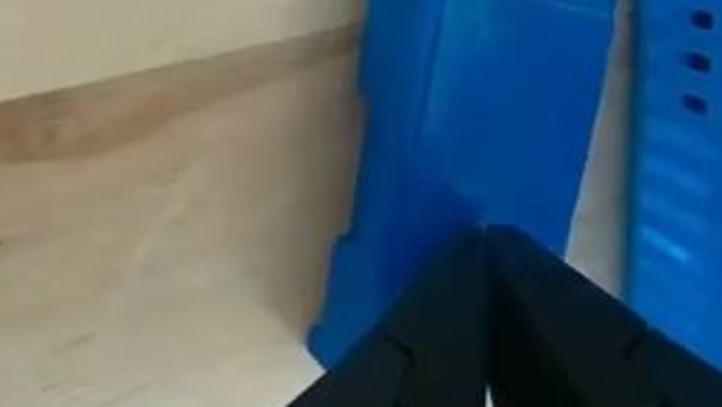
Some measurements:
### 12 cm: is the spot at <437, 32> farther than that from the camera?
no

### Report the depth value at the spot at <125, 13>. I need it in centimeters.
8.5 cm

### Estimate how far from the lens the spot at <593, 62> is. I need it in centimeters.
10.1 cm

